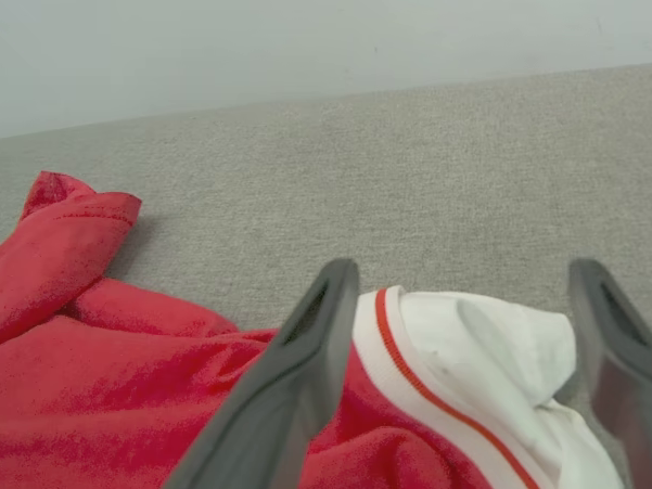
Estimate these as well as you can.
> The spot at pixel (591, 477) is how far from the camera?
5.3 in
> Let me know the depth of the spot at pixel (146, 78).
26.1 in
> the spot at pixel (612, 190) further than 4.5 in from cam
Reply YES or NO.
YES
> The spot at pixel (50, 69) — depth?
27.1 in
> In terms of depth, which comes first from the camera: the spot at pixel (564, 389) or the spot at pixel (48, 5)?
The spot at pixel (564, 389)
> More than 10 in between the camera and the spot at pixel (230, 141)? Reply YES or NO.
YES
